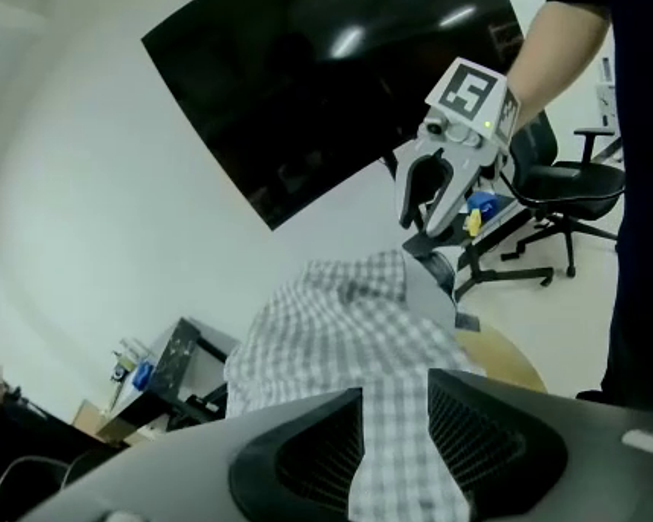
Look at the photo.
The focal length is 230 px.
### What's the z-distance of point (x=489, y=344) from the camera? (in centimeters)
32.7 centimeters

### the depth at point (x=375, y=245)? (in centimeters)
126.0 centimeters

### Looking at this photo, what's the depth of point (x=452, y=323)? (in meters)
0.321 meters

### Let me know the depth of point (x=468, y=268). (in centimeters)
130.5 centimeters

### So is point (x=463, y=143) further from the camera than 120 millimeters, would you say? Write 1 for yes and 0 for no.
1

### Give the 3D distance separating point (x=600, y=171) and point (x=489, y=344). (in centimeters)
127.7 centimeters

